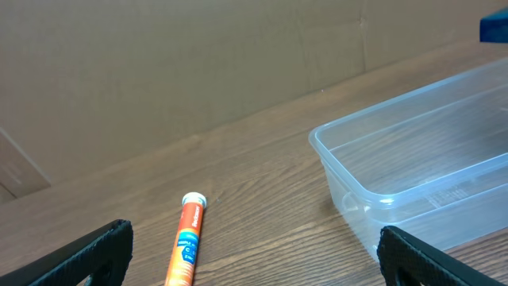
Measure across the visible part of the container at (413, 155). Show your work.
True span: about 15.6 cm
Opposite edges: (406, 94), (461, 243)
Apparent span = sqrt((461 - 406)^2 + (243 - 94)^2) = 159 px
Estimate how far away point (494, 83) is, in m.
0.299
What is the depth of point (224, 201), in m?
0.383
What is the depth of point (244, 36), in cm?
54.5
